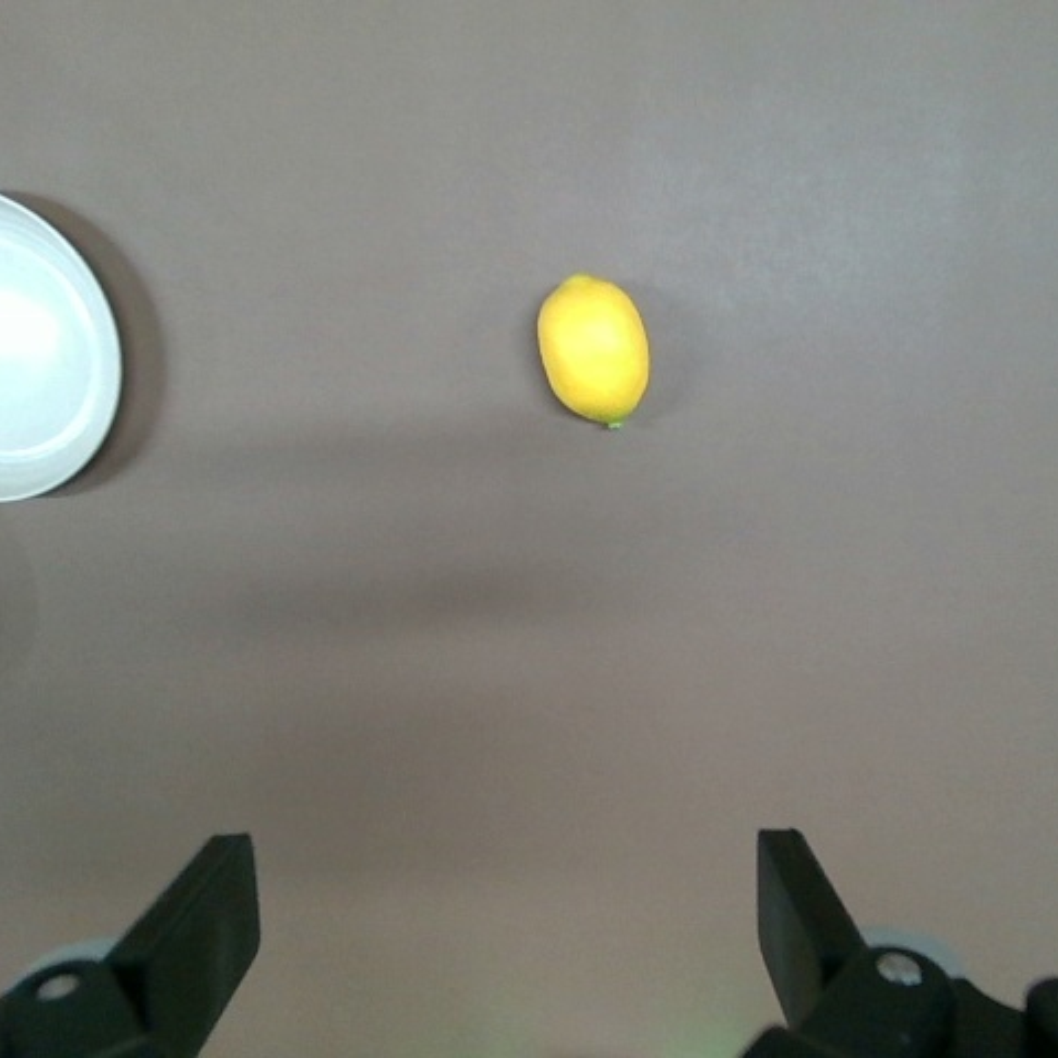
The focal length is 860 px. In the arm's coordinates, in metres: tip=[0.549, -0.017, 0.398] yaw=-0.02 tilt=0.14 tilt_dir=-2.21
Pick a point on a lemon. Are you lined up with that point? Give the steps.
Lemon: at (591, 331)
Spot straight below the gripper: (594, 482)
Error right in the picture: about 0.001 m
Error up in the picture: about 0.094 m
Picture right, in the arm's axes = (cos(yaw), sin(yaw)) = (cos(-0.02), sin(-0.02)) = (1.000, -0.020)
Picture up, in the arm's axes = (-sin(yaw), cos(yaw)) = (0.020, 1.000)
Move = error right * picture right + error up * picture up = 0.001 * (1.000, -0.020) + 0.094 * (0.020, 1.000) = (0.003, 0.094) m
Goal = tip + move = (0.549, -0.017) + (0.003, 0.094) = (0.552, 0.077) m
Length of the move = sqrt(0.003^2 + 0.094^2) = 0.094 m
Lined up (within 0.02 m)? 0.094 >= 0.02, so no
